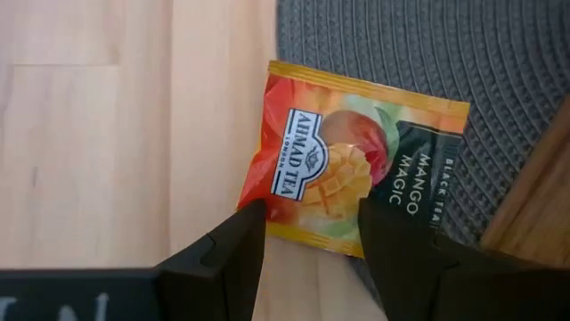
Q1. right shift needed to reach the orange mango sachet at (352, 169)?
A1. Yep

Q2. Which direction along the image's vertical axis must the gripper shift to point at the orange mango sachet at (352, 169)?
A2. Up

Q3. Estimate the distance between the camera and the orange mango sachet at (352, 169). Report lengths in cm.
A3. Approx. 10.1 cm

